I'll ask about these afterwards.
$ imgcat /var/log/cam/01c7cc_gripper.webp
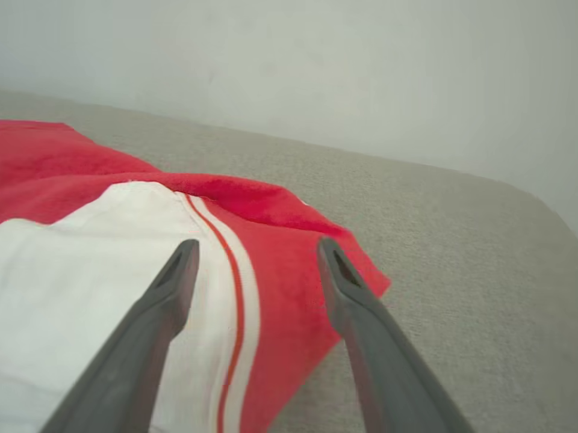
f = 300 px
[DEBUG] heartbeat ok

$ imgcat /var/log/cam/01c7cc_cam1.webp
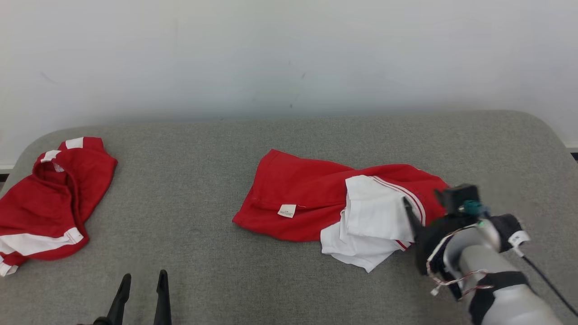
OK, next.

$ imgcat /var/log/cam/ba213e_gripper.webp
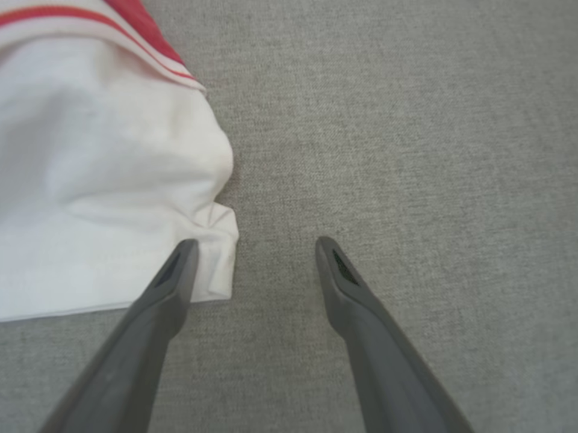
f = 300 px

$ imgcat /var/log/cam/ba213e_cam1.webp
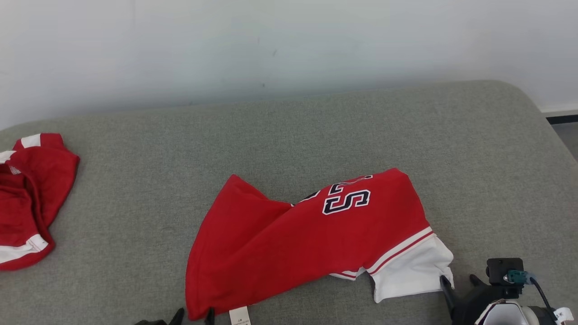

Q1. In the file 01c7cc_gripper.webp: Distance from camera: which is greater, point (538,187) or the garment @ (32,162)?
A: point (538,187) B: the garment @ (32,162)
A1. A

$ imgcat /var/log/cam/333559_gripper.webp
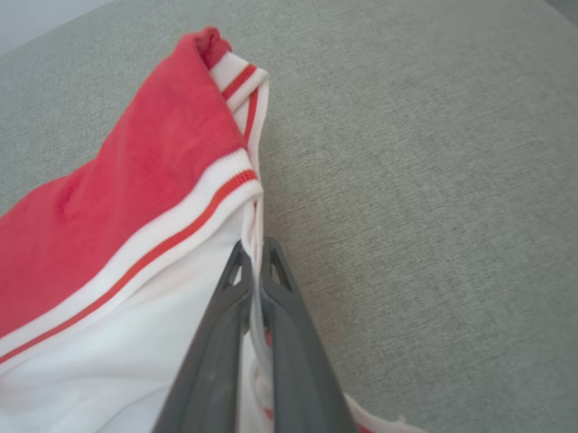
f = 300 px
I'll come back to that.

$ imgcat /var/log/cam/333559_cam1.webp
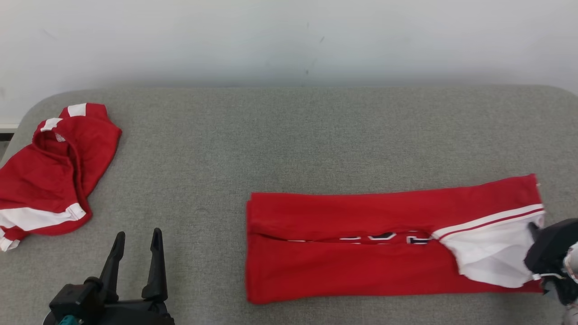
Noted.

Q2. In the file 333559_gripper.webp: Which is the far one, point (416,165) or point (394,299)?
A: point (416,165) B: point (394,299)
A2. A

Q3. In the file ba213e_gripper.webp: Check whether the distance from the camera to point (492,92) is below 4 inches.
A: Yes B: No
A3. B

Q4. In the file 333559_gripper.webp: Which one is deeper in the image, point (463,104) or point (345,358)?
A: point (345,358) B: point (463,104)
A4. B

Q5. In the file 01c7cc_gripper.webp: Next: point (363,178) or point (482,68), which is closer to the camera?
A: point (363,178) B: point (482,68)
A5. A

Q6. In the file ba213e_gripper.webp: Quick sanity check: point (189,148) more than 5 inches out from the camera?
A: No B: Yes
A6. A

